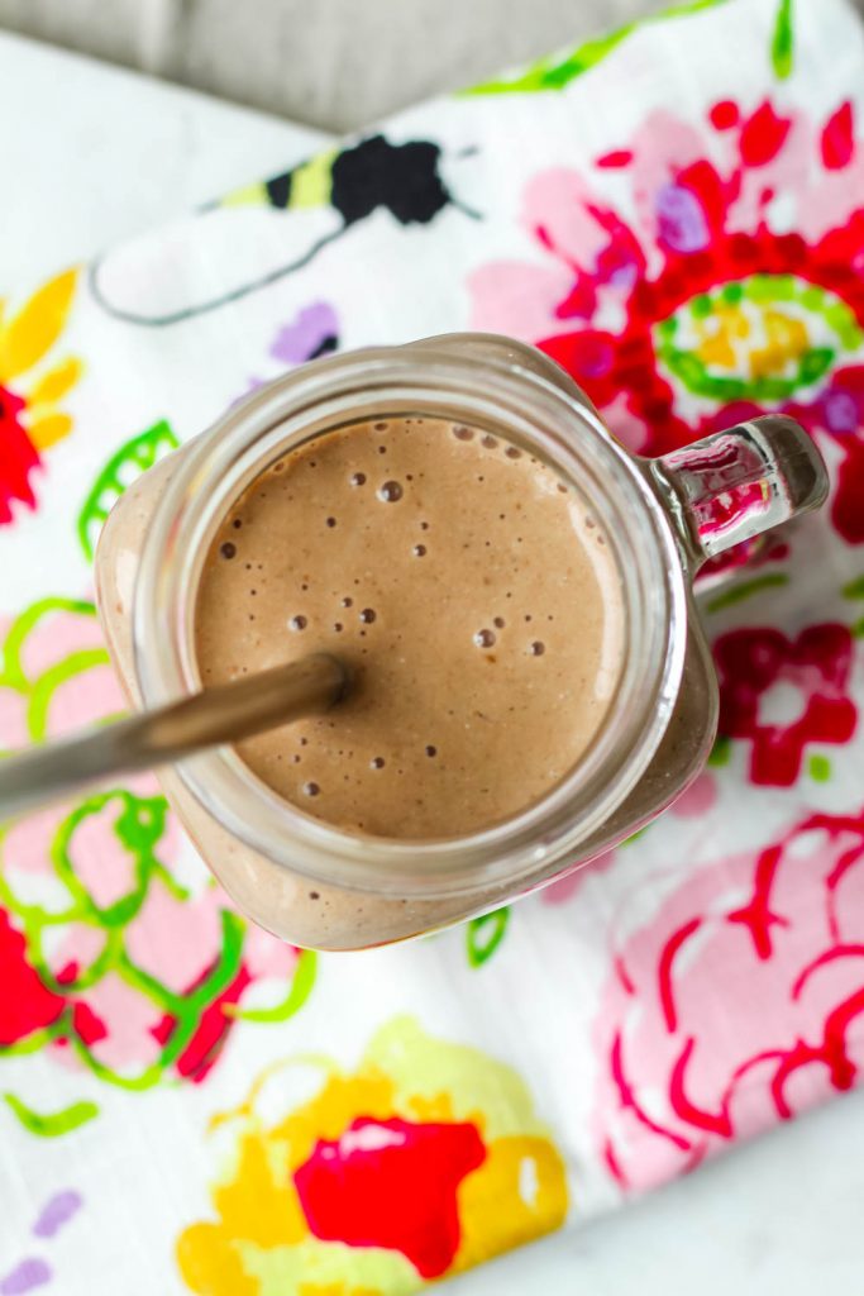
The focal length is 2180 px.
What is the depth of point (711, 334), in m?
0.371
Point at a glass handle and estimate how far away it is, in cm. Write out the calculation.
Location: (741, 482)
Opposite edges: (671, 506), (819, 453)
Apparent span = sqrt((819 - 671)^2 + (506 - 453)^2) = 157 px
Actual span ≈ 2.3 cm
Depth = focal length * actual span / apparent span = 2180 * 2.3 / 157 = 31.9 cm
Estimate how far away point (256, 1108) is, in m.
0.360
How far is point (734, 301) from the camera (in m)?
0.372
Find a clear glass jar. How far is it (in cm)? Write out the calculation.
Location: (640, 708)
Opposite edges: (163, 780), (811, 443)
Apparent span = sqrt((811 - 163)^2 + (780 - 443)^2) = 730 px
Actual span ≈ 10.2 cm
Depth = focal length * actual span / apparent span = 2180 * 10.2 / 730 = 30.5 cm
